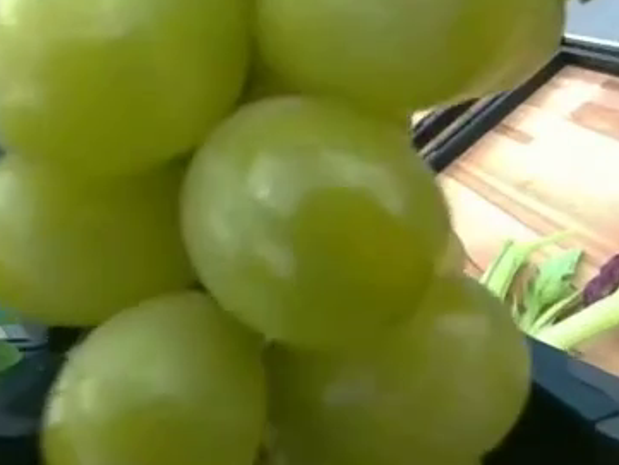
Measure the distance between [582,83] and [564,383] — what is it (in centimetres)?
62.1

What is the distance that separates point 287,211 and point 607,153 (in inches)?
22.04

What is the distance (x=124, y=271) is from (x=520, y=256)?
47.3 centimetres

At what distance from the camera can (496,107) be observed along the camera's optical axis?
64.4cm

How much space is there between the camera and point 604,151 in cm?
54.1

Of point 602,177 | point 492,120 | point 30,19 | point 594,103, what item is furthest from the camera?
point 492,120

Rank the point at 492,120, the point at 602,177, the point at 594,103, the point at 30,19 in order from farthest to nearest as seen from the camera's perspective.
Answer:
the point at 492,120 → the point at 594,103 → the point at 602,177 → the point at 30,19

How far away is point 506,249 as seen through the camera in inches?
19.69

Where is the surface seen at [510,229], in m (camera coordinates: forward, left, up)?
(0.542, -0.182, 0.004)

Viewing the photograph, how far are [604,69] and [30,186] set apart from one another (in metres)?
0.66

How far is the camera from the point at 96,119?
0.166 ft

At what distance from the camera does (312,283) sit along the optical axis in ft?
0.17

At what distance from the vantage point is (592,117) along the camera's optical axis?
1.887 feet

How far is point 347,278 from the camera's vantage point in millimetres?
52

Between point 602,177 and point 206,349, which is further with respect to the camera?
point 602,177

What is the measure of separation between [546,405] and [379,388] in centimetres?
2.5

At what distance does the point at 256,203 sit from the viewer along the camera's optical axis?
2.03 inches

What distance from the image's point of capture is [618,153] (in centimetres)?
53.2

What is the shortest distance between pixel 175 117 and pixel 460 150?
624mm

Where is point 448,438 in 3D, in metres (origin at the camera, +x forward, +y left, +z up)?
(0.060, -0.014, -0.021)

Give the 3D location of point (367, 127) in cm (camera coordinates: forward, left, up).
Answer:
(5.4, -0.5, 1.0)

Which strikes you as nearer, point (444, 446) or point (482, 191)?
point (444, 446)

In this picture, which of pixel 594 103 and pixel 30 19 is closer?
pixel 30 19
